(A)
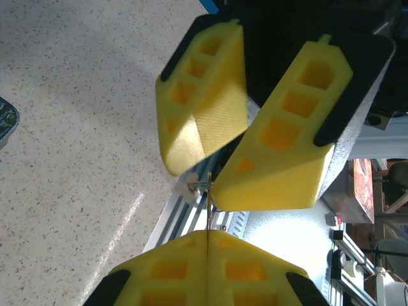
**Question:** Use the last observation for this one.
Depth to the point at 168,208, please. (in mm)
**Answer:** 373 millimetres, roughly.

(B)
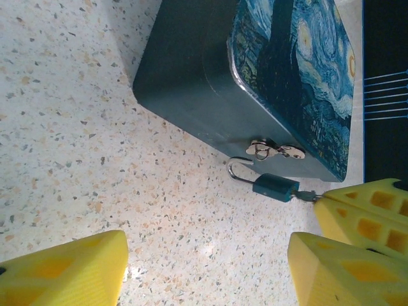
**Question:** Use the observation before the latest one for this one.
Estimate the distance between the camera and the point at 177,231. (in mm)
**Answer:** 376 millimetres.

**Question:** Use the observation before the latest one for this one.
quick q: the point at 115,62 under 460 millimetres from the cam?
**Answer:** yes

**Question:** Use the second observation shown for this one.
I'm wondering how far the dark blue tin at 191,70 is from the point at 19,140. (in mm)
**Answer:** Roughly 81 millimetres.

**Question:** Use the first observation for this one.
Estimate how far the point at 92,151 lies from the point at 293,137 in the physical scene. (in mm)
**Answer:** Best guess: 291 millimetres.

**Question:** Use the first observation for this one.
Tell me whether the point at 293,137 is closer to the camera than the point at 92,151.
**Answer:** yes

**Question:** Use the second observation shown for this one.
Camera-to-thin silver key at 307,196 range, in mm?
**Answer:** I'd estimate 157 millimetres.

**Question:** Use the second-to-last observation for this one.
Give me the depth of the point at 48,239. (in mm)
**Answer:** Estimated at 263 millimetres.

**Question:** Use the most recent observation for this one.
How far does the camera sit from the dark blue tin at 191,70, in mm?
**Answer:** I'd estimate 109 millimetres.

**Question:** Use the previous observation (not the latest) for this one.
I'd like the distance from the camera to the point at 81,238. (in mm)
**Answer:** I'd estimate 285 millimetres.

